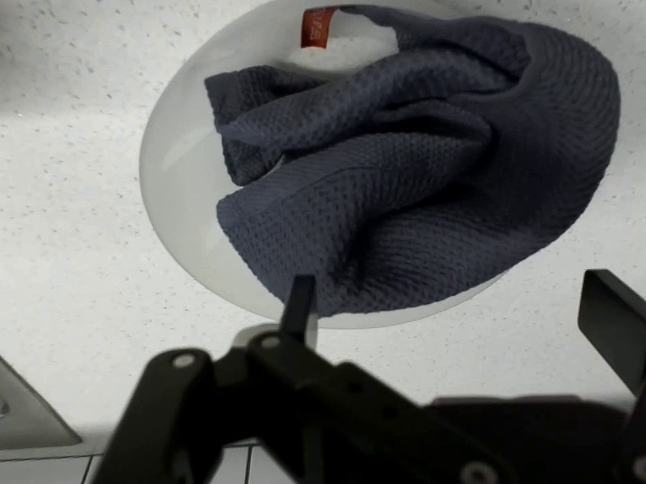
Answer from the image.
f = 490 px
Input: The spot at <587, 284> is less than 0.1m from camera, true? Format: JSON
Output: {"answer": false}
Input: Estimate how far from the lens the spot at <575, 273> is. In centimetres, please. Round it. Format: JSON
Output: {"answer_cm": 40}
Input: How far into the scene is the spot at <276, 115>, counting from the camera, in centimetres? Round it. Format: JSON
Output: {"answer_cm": 23}
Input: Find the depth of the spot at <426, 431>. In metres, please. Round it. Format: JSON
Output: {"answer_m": 0.08}
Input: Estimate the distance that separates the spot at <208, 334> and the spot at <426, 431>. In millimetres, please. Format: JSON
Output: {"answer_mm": 421}
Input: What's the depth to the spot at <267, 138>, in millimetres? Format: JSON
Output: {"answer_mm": 230}
